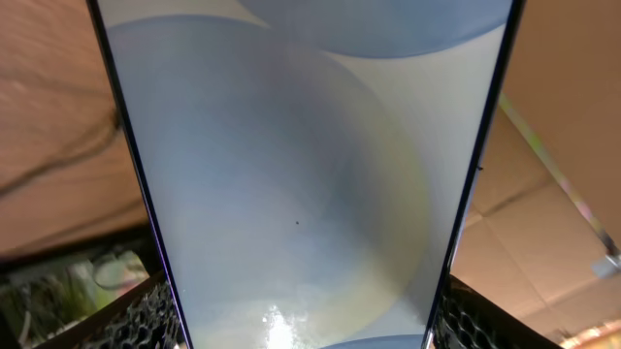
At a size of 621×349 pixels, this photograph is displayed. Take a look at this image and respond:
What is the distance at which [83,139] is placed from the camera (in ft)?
0.858

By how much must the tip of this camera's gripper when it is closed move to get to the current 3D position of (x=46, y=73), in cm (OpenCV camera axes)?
(-15.8, -9.5, 9.2)

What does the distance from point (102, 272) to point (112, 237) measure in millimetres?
58

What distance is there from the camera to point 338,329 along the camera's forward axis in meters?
0.094

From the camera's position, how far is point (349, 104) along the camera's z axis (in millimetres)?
65

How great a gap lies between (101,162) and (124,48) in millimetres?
303

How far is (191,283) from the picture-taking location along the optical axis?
0.087 m

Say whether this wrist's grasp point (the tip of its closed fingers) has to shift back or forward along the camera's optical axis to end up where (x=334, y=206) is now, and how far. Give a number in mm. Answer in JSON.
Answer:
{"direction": "back", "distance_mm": 19}

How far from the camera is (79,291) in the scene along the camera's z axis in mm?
470

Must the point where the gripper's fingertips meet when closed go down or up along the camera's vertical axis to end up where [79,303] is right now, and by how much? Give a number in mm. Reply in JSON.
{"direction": "down", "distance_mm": 160}

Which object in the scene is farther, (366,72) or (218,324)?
(218,324)

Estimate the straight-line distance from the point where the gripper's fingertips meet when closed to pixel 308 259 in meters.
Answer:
0.016

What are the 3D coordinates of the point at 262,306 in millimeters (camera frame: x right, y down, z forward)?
(-14, 38, 91)

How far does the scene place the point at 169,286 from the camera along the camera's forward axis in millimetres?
84

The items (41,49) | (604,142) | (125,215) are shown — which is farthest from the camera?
(604,142)

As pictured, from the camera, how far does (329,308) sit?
91 millimetres

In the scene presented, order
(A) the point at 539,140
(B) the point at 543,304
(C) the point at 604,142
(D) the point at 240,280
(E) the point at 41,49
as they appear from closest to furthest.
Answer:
(D) the point at 240,280 → (E) the point at 41,49 → (C) the point at 604,142 → (A) the point at 539,140 → (B) the point at 543,304

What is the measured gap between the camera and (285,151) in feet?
0.230

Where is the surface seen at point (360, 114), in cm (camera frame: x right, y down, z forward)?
(1.0, -1.3, 6.6)

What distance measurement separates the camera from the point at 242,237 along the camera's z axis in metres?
0.080

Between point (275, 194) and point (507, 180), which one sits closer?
point (275, 194)

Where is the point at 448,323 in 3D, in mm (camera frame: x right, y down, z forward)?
(37, 40, 84)

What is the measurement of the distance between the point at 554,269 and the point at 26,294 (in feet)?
3.855

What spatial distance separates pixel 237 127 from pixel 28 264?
1.586ft

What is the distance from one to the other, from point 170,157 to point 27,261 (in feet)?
1.539

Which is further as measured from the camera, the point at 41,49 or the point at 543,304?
the point at 543,304

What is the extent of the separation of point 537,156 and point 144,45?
3.492 ft
